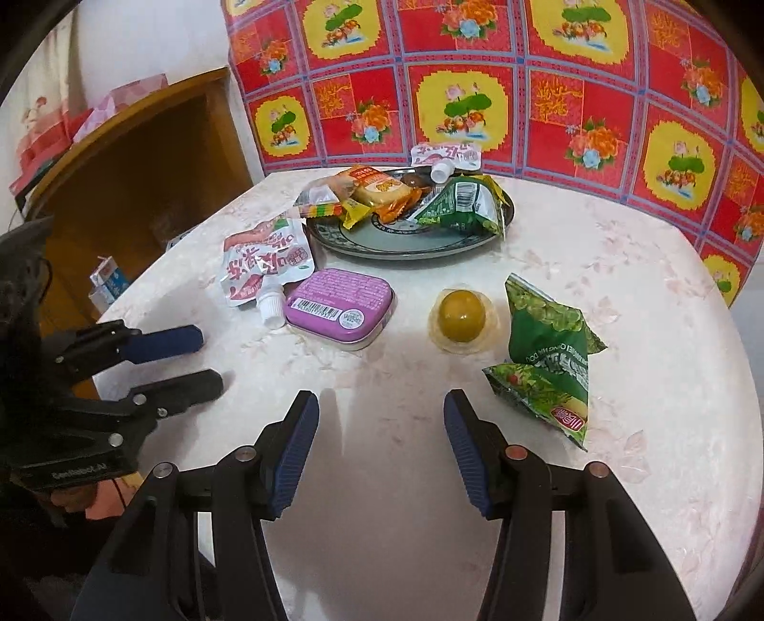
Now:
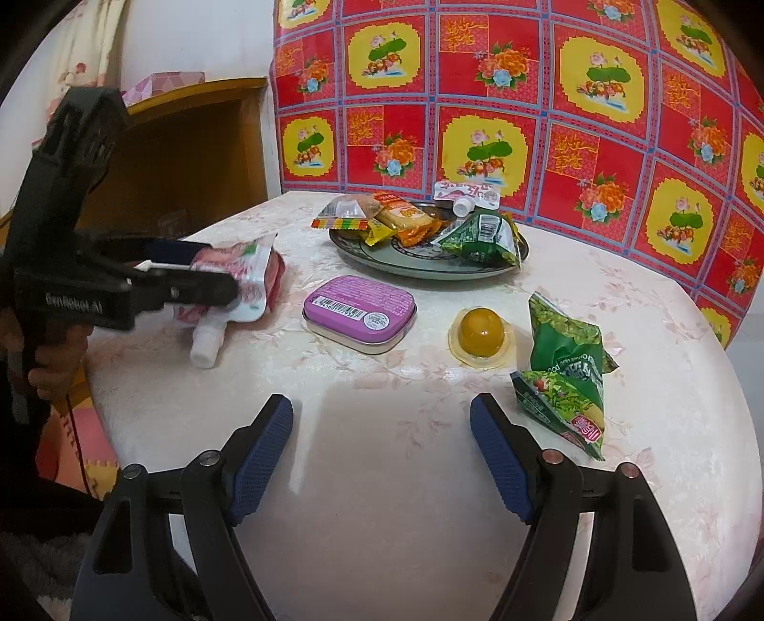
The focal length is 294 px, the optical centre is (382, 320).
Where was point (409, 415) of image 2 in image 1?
[389, 411]
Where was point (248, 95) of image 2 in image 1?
[211, 88]
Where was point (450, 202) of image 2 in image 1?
[428, 167]
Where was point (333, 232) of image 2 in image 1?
[310, 220]
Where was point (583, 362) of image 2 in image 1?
[560, 353]
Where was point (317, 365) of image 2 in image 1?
[303, 367]
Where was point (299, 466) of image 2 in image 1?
hidden
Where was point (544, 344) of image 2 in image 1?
[521, 332]
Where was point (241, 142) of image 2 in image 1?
[214, 134]
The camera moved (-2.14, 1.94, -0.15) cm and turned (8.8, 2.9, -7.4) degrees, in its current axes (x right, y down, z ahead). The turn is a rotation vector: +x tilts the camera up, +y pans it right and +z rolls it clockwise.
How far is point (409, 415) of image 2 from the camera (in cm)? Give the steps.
Match in image 1: (389, 411)
Lens distortion: small
With the camera's turn undone = (389, 411) rotated by (-8.8, -2.9, 7.4) degrees = (359, 463)
Shift in x = 359 - 409 = -50 px
Pixels from centre = 359 - 382 = -23 px
Depth = (focal length * move right - pixels from centre * move ahead) / shift = (294 * (-2.14) - (-23) * (-0.15)) / (-50) = (-629.16 - 3.45) / (-50) = -632.61 / (-50) = 12.7 cm
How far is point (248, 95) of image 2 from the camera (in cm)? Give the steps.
Match in image 1: (211, 88)
Lens distortion: too large to triangulate
Depth: about 37.8 cm
